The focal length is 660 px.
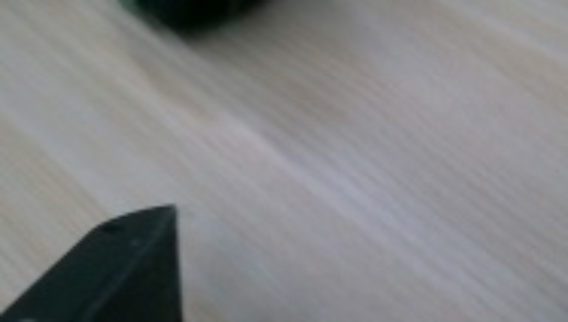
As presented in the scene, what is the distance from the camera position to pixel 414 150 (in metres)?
0.127

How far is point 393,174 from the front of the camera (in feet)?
0.408

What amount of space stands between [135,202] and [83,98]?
0.028 metres

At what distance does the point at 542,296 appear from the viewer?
0.109 meters

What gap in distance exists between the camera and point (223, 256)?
11.9 centimetres

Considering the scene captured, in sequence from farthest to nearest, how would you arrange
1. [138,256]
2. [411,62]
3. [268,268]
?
[411,62], [268,268], [138,256]

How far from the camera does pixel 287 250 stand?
0.118 m

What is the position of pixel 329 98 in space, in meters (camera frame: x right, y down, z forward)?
(0.010, -0.013, 0.135)

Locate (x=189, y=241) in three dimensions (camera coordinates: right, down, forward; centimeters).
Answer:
(-1.7, 1.5, 12.2)

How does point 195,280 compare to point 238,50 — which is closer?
point 195,280

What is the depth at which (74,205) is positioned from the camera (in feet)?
0.421

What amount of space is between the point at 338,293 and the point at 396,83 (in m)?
0.047

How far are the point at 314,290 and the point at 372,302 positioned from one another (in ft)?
0.034

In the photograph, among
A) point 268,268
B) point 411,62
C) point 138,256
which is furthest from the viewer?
point 411,62

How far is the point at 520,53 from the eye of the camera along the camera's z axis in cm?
13.7

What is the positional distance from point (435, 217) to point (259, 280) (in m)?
0.034

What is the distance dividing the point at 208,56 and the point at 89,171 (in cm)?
3.5

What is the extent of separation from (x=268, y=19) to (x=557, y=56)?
6.3cm

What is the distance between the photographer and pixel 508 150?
0.408ft

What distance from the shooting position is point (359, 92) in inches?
5.33

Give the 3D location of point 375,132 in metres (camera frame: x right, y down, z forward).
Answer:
(0.018, -0.006, 0.130)

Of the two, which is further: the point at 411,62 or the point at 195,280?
the point at 411,62

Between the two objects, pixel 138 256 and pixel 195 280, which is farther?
pixel 195 280
